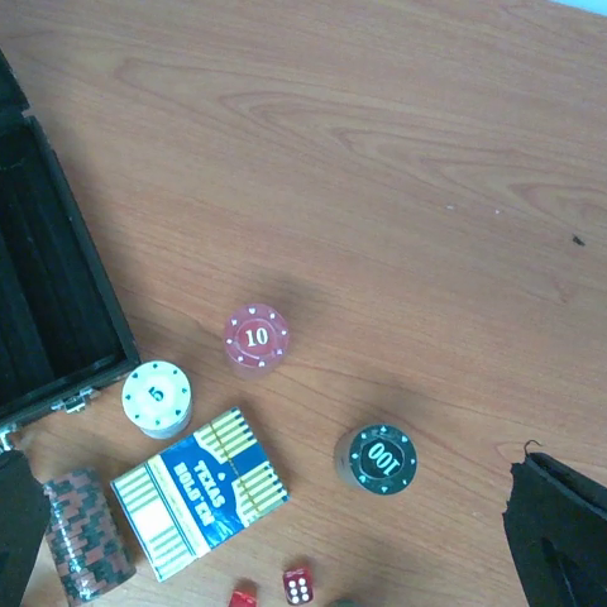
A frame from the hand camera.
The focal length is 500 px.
Query: Before grasping the patterned chip roll at (x=91, y=531), does the gripper need to go left?
Result: Yes
Query: I need to point straight at the blue card deck at (x=200, y=491). How much left/right, how much up/down?
Result: 45 millimeters to the left and 162 millimeters down
Query: Tell me the distance from the camera to the patterned chip roll at (x=91, y=531).
Result: 280 millimeters
Query: With 110 millimeters more along my pointing direction, would I still be short of the blue card deck at (x=200, y=491)?
Result: Yes
Query: gripper cam: up or down to line up with the patterned chip roll at (x=91, y=531)?
Result: Down
